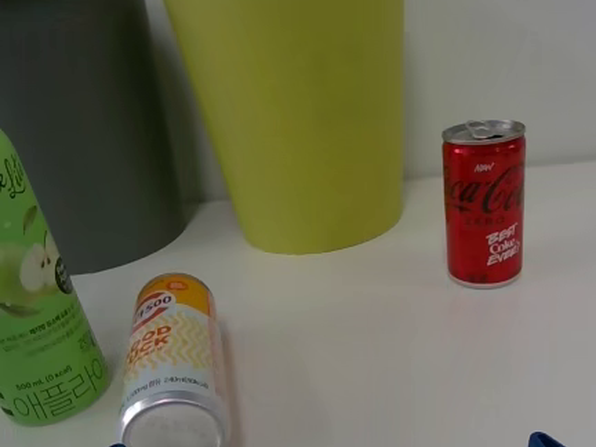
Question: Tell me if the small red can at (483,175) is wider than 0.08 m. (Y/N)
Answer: N

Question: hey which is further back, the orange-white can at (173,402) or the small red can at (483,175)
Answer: the small red can

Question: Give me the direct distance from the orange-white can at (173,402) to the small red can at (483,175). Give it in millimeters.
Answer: ~227 mm

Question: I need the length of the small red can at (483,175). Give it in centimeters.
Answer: ~11.2 cm

